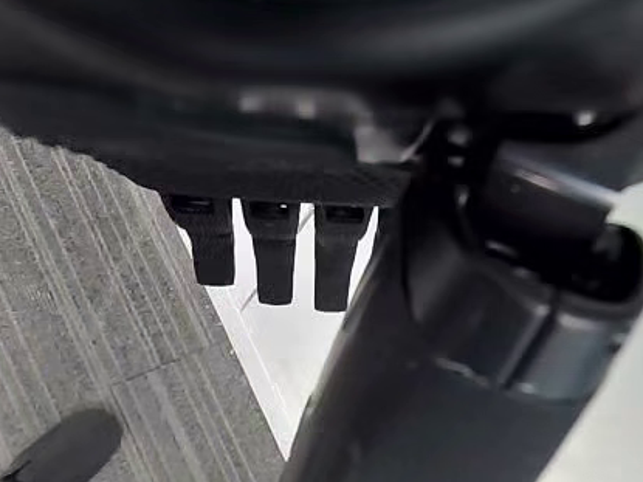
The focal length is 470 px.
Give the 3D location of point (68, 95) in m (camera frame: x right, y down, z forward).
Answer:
(-0.026, -0.015, 0.053)

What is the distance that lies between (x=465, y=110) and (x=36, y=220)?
0.66m

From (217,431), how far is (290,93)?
0.61 m

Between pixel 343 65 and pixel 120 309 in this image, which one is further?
pixel 120 309

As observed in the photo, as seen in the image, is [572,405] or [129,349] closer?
[572,405]

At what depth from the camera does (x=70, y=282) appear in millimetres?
589

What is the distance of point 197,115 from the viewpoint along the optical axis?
5.5 centimetres

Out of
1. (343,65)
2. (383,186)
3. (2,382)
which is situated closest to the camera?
(343,65)

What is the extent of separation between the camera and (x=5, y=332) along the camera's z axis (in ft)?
1.80

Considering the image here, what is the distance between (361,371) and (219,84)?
0.118 feet

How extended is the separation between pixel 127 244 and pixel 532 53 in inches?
25.26

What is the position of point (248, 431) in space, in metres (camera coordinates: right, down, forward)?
(-0.097, 0.252, 0.600)

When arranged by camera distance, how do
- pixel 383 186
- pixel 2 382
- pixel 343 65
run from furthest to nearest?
pixel 2 382, pixel 383 186, pixel 343 65

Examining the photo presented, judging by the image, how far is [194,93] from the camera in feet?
0.17

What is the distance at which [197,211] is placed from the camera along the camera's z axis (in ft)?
0.40

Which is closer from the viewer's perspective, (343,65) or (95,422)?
(343,65)

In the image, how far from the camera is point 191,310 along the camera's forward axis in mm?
626

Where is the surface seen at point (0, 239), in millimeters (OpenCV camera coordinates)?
(-377, 1, 580)

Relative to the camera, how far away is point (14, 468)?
1.621ft

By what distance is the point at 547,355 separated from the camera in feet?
0.15

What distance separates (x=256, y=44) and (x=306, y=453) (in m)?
0.05

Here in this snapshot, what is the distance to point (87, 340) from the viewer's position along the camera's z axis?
0.57 meters

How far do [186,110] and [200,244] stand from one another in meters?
0.09
